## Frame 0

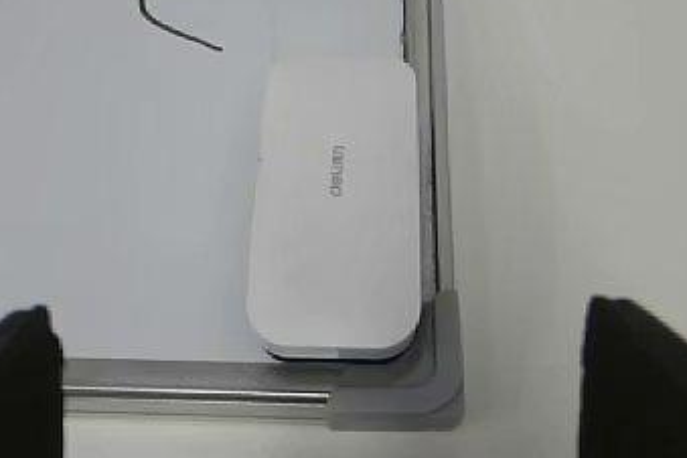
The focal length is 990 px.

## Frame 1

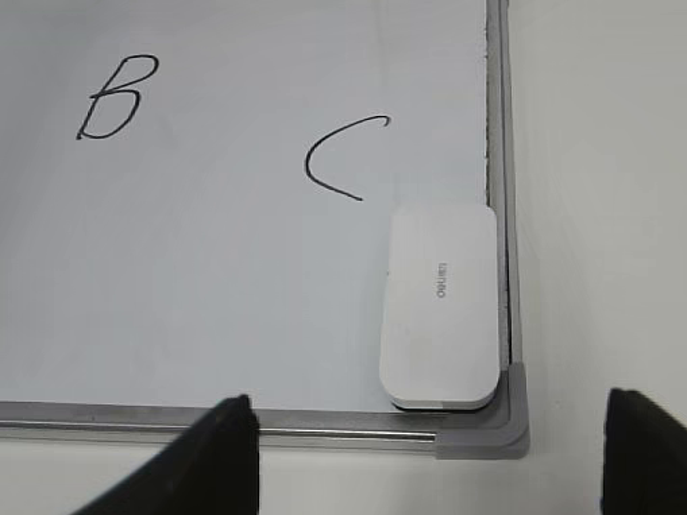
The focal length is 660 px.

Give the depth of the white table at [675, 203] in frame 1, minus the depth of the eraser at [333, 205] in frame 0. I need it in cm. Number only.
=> 5.8
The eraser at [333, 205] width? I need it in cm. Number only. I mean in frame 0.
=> 6.3
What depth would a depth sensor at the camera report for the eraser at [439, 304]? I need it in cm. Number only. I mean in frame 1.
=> 35.2
